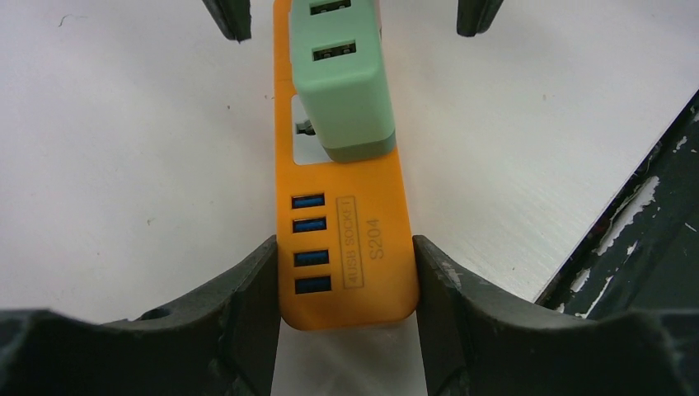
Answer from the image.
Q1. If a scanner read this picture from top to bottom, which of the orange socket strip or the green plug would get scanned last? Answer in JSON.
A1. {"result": "the orange socket strip"}

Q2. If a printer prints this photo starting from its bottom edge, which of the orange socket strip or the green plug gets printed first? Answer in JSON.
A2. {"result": "the orange socket strip"}

